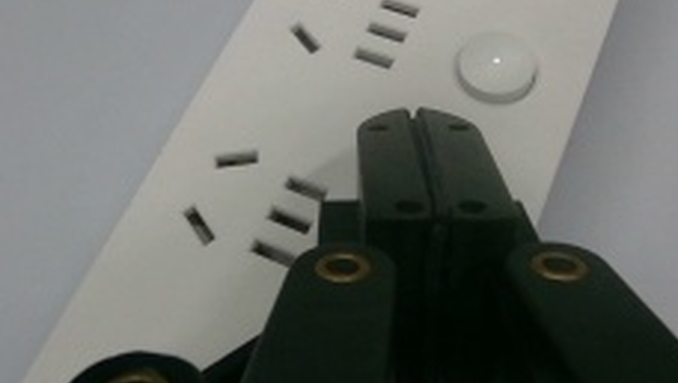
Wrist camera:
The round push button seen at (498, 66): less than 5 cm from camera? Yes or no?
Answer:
no
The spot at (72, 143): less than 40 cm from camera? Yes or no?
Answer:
yes
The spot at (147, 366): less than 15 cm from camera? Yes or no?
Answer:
yes
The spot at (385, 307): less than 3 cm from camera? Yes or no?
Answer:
no
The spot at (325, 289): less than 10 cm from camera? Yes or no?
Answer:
yes
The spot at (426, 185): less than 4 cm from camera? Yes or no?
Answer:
no
